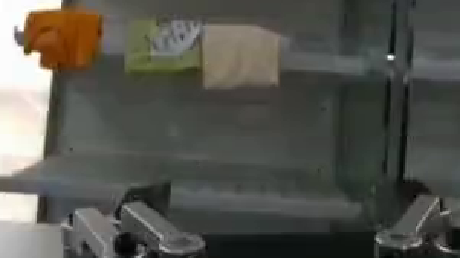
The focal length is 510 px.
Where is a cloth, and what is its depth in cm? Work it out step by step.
Position in the image: (242, 49)
Edge pixels: (202, 56), (278, 56)
Size in the image = 278 − 202 = 76 px
Actual size ≈ 18.7 cm
Distance from the camera = focal length × actual size / size in the image = 510 × 18.7 / 76 = 125.5 cm
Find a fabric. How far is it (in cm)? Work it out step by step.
Position in the image: (162, 51)
Edge pixels: (126, 46), (199, 46)
Size in the image = 199 − 126 = 73 px
Actual size ≈ 18.0 cm
Distance from the camera = focal length × actual size / size in the image = 510 × 18.0 / 73 = 125.8 cm
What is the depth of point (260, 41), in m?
1.255
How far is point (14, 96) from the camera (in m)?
1.820
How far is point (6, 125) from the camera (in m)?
1.820
